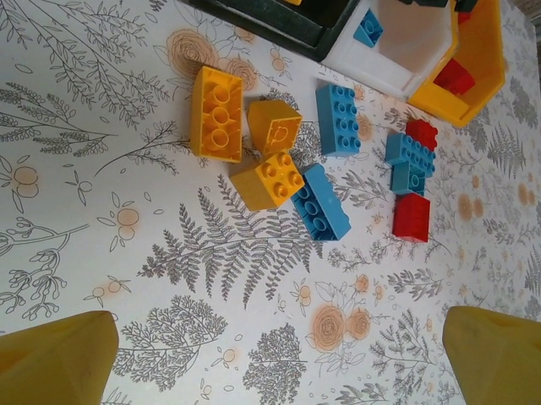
Prompt: Find the depth of the blue brick at 321,202. In centimeters, please. Use a full sentence.
Response: The photo places the blue brick at 321,202 at a depth of 26.1cm.

Prompt: Depth of the surface at 276,344 from the viewer? In centimeters, please. Tell me briefly.
Response: The depth of the surface at 276,344 is 26.1cm.

Prompt: I'd like the distance from the camera to the white bin at 406,59. In centimeters, please. Use a full sentence.
Response: Looking through the camera, the white bin at 406,59 is about 34.6cm away.

